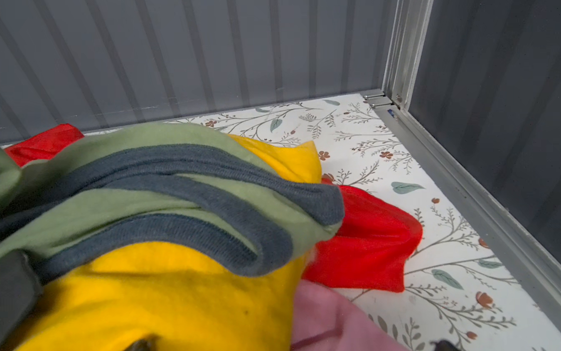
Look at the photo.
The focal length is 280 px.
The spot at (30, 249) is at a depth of 0.111 m.
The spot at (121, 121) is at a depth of 0.463 m.
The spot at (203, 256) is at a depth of 0.108 m.
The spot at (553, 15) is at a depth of 0.241 m.
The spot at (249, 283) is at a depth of 0.102 m.
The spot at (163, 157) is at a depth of 0.156 m.
